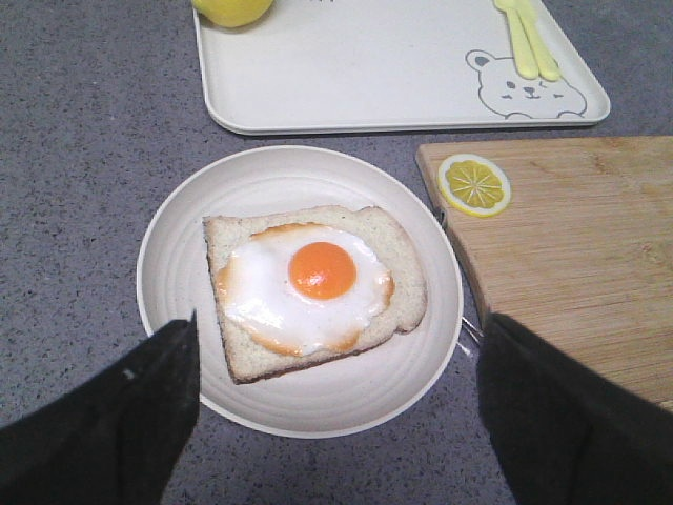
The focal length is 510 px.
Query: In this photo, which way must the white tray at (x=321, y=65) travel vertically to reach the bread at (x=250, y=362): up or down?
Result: down
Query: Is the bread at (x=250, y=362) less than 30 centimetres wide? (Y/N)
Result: Y
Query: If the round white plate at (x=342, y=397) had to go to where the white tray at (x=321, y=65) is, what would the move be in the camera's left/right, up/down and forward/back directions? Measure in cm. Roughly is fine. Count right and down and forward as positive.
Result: [-2, -24, +17]
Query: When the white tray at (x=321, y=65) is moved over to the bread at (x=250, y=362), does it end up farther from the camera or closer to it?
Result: closer
